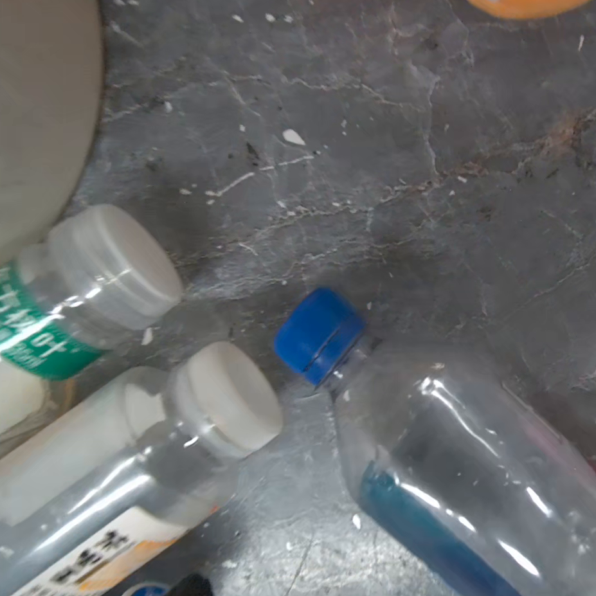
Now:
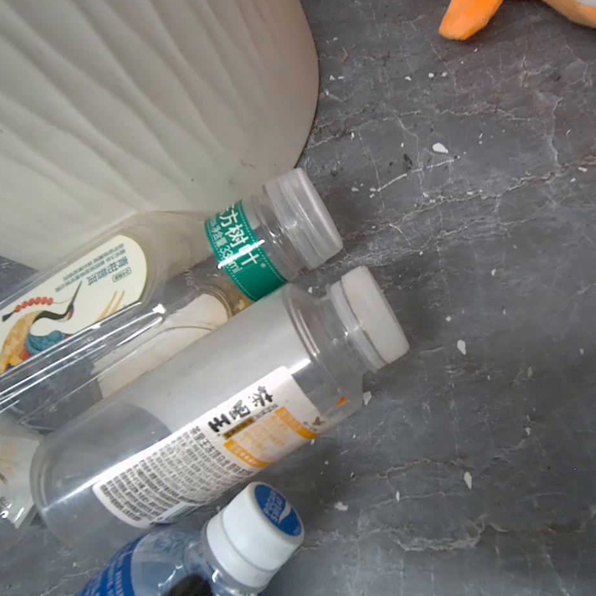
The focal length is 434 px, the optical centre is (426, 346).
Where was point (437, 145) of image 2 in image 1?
[289, 133]
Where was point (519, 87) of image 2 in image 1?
[388, 54]
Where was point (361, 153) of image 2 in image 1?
[185, 137]
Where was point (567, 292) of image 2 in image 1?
[446, 328]
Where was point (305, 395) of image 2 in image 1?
[165, 522]
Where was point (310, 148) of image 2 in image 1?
[106, 122]
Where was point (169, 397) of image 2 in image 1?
out of view
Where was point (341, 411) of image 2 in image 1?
[214, 511]
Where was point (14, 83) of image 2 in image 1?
out of view
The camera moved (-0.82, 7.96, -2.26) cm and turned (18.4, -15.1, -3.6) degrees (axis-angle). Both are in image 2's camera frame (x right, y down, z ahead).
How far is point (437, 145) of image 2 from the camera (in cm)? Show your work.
Match in image 1: (289, 133)
Lens distortion: small, but non-square pixels can throw off triangulation
Estimated depth ≈ 23.6 cm
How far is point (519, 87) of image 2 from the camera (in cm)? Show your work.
Match in image 1: (388, 54)
Lens distortion: small, but non-square pixels can throw off triangulation
Estimated depth ≈ 23.6 cm
